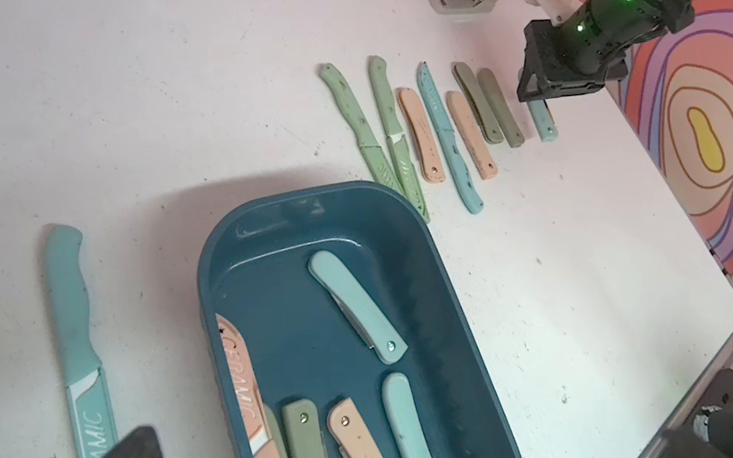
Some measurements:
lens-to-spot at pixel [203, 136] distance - 15.2 inches
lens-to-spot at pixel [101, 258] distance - 12.9 inches
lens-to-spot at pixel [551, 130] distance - 22.3 inches
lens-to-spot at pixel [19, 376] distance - 11.5 inches
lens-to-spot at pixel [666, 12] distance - 14.7 inches
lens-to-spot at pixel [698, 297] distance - 23.0 inches
